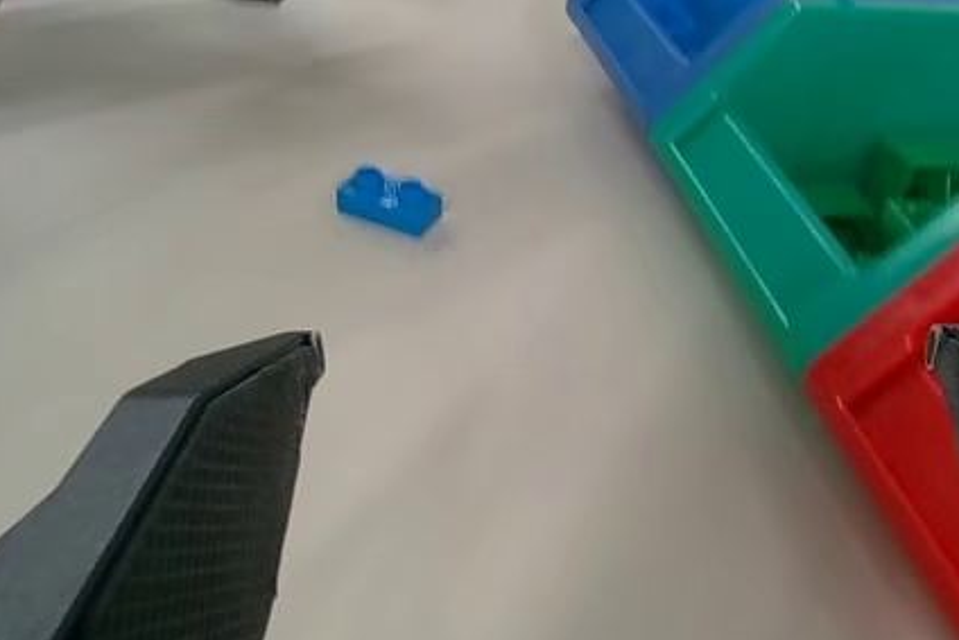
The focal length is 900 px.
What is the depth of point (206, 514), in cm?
7.1
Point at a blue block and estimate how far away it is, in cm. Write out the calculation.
Pixel: (390, 202)
Opposite edges: (341, 183), (440, 216)
Span in pixels = √((440 - 341)² + (216 - 183)²) = 104 px
True span ≈ 3.4 cm
Depth = focal length × true span / span in pixels = 900 × 3.4 / 104 = 29.4 cm
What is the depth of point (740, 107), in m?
0.29
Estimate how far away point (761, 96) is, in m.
0.29
